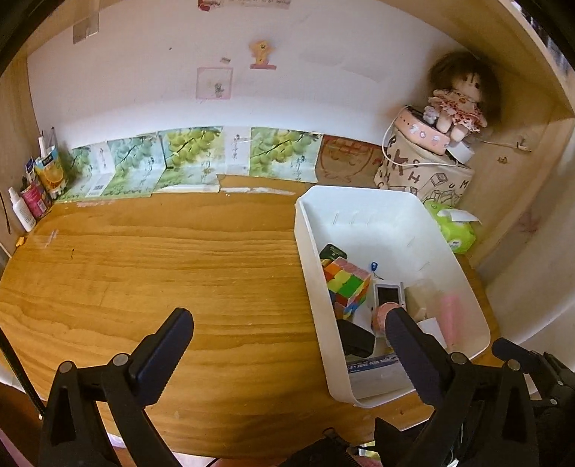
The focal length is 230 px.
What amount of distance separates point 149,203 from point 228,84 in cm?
28.4

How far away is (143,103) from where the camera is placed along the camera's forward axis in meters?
0.359

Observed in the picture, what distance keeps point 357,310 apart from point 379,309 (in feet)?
0.101

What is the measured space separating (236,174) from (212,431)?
478 mm

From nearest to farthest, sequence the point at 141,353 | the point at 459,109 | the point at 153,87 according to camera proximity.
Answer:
the point at 141,353
the point at 459,109
the point at 153,87

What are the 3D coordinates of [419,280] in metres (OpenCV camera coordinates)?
(0.240, 0.083, 0.363)

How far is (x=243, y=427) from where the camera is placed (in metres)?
0.192

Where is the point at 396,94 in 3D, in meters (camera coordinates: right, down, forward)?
(0.236, -0.306, 0.393)

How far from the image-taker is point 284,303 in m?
0.311

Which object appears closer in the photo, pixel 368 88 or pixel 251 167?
pixel 368 88

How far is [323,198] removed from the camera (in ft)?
1.220

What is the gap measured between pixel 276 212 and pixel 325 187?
0.114 meters

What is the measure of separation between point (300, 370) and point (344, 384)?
8.5 cm

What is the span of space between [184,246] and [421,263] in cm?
42.0

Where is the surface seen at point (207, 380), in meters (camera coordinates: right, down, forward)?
(-0.098, 0.177, 0.225)

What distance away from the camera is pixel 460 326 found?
0.260 m

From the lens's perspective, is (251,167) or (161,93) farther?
(251,167)

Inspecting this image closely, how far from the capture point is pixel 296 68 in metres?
0.357

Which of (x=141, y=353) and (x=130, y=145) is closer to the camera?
(x=141, y=353)

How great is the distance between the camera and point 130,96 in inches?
13.29

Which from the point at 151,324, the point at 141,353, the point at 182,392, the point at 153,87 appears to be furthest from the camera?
the point at 153,87

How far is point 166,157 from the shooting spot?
46.9cm

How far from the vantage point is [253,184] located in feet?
1.571
